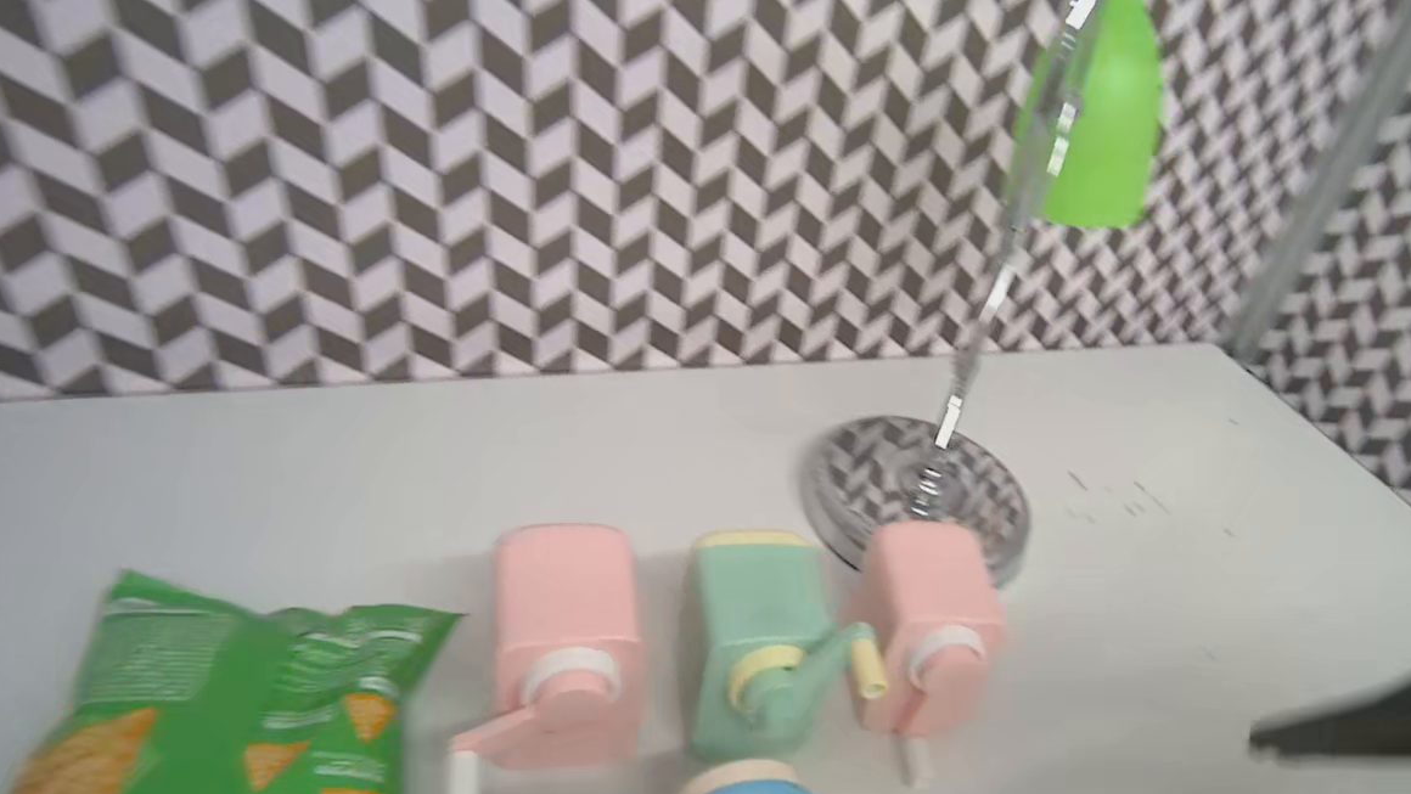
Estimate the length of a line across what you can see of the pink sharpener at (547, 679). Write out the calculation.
Real span ≈ 9.5 cm
Edge pixels: (547, 525), (547, 767)
Span in the image = 767 - 525 = 242 px
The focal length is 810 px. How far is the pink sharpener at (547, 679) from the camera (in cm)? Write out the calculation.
Distance = focal length · real span / span in the image = 810 · 9.5 / 242 = 31.8 cm
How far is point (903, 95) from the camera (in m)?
0.55
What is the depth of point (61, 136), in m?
0.40
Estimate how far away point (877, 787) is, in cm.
38.0
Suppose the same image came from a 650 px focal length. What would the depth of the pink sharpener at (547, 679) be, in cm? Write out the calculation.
Distance = focal length · real span / span in the image = 650 · 9.5 / 242 = 25.5 cm
